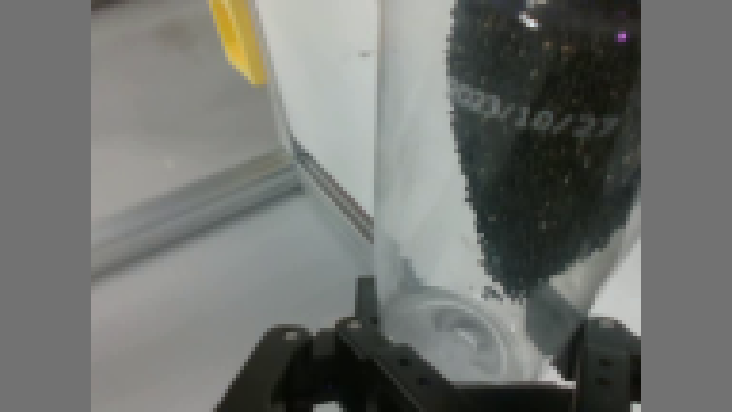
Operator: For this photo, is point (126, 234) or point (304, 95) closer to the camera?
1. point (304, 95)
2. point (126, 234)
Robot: 1
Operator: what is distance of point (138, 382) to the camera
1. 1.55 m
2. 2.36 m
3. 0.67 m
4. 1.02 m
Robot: 3
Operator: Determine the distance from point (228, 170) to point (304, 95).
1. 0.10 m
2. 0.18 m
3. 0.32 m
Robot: 3
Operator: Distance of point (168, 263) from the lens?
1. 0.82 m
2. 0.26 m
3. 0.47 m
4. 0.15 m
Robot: 1
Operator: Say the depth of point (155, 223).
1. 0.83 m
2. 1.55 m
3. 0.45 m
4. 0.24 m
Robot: 1
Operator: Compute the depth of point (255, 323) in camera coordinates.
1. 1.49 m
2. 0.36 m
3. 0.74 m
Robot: 3
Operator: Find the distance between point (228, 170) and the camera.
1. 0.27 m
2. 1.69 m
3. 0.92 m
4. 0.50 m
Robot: 3
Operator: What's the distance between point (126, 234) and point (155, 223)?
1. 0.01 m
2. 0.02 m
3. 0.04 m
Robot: 3
